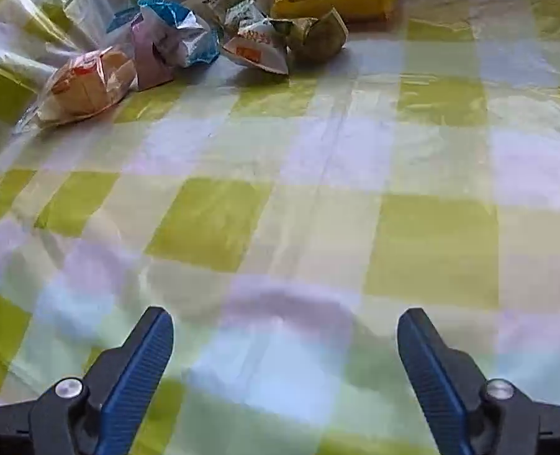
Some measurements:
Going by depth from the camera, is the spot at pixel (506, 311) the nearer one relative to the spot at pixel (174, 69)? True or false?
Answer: True.
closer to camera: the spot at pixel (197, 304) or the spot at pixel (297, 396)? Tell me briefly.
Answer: Going with the spot at pixel (297, 396).
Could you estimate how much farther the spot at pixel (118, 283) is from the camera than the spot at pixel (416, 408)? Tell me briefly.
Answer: Around 6.4 centimetres, I think.
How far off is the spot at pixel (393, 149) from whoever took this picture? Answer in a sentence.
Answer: Its depth is about 18.9 centimetres.
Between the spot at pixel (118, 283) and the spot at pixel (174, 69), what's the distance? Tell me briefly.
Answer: Close to 22.1 centimetres.
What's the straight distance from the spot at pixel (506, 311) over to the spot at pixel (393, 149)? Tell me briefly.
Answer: Best guess: 10.1 centimetres.
